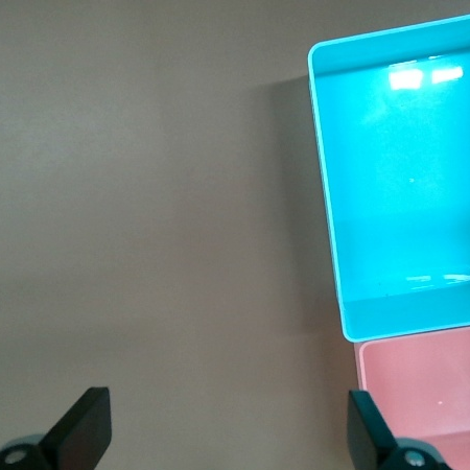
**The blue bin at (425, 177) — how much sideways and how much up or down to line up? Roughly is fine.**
226 millimeters to the right and 114 millimeters up, roughly.

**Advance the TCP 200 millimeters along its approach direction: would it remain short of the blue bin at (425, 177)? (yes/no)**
Yes.

